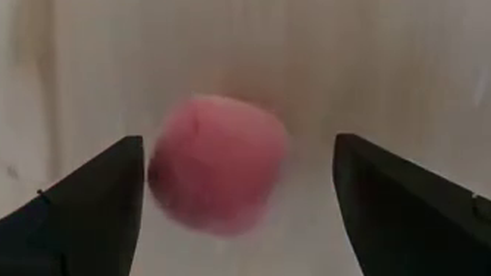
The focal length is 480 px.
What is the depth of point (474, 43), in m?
0.108
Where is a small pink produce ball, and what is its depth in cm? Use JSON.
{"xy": [221, 150], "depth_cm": 10.9}
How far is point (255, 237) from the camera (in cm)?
12.8
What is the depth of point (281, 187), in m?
0.123
